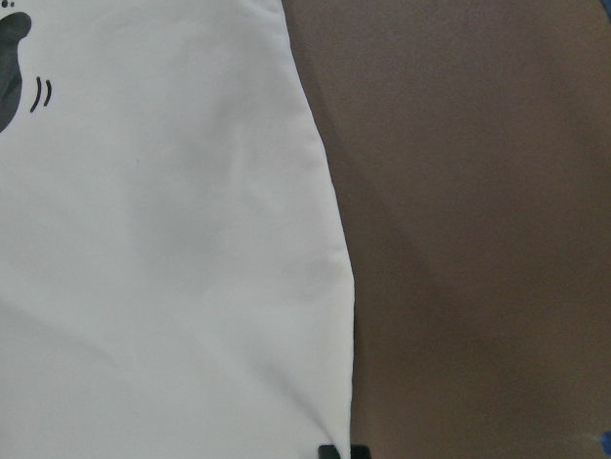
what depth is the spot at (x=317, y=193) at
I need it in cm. Approximately 23.1 centimetres.
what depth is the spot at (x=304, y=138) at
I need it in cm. Approximately 23.4 centimetres.
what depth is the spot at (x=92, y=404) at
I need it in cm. Approximately 24.9 centimetres.
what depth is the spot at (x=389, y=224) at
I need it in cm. Approximately 22.4 centimetres.
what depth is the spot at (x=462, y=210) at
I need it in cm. Approximately 21.7 centimetres.
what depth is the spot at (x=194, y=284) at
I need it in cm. Approximately 24.1 centimetres.
